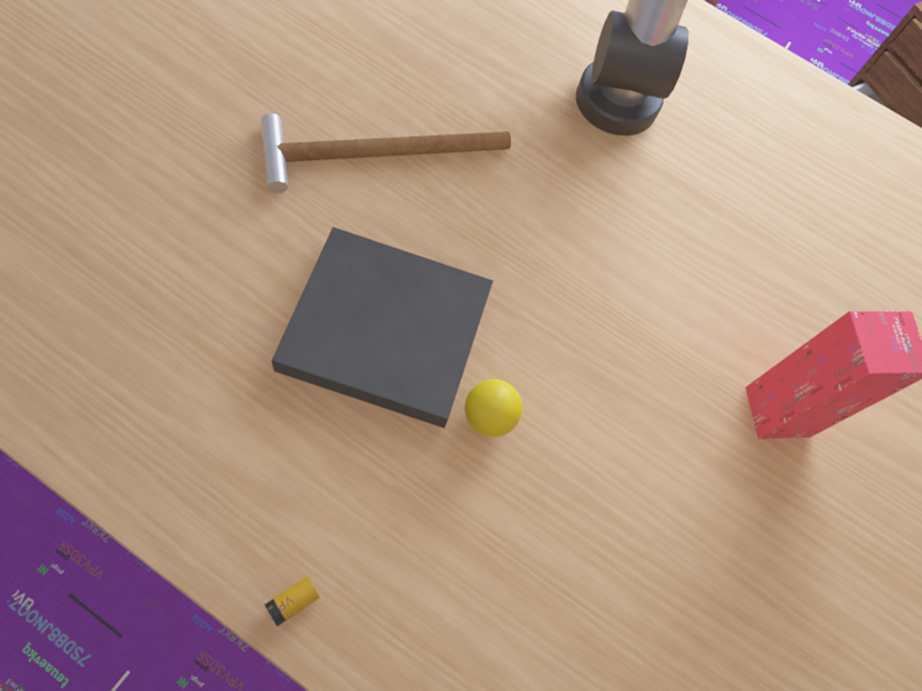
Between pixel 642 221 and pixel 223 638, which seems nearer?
pixel 642 221

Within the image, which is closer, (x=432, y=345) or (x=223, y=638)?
(x=432, y=345)

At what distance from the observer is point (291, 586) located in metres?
0.76

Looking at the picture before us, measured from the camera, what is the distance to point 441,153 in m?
1.03

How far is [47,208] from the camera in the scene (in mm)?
916

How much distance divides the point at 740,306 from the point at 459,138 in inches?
17.52

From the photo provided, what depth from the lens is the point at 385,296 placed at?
89.4 centimetres

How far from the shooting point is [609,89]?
106.2 cm

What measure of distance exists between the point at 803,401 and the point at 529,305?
0.34 metres

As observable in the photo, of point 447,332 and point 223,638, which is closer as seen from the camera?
point 447,332

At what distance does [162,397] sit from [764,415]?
2.341ft

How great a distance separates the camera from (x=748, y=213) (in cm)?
107.0

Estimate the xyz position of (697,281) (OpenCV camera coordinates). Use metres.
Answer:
(0.322, -0.087, 1.009)

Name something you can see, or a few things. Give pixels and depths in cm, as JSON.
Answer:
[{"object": "hammer", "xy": [362, 148], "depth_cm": 99.3}, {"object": "battery", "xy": [291, 601], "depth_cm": 74.7}]

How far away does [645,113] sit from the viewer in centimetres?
107.4

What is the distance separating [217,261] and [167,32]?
38.7 centimetres

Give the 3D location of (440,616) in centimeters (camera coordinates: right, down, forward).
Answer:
(-2.2, 28.8, 78.6)

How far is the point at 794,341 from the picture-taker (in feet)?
3.25
